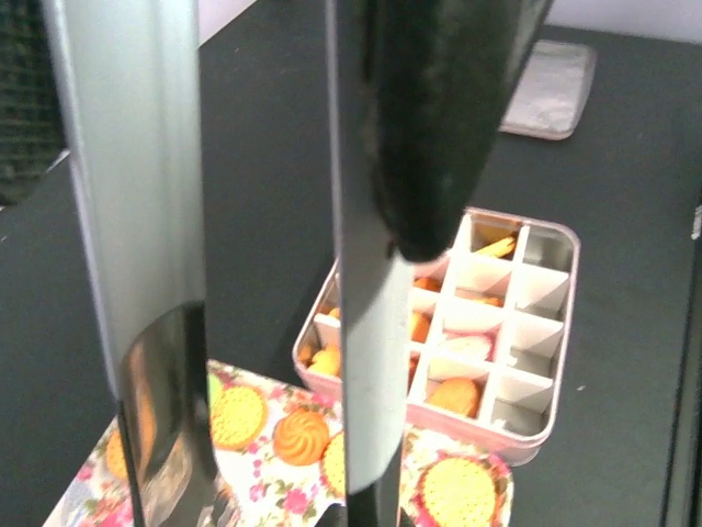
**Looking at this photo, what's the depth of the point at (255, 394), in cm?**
37.2 cm

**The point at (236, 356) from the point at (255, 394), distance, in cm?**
5.0 cm

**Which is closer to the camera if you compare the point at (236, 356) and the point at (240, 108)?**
the point at (236, 356)

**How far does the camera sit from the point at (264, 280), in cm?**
45.7 cm

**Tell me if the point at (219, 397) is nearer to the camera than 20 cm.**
no

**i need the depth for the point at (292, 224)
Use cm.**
49.8 cm

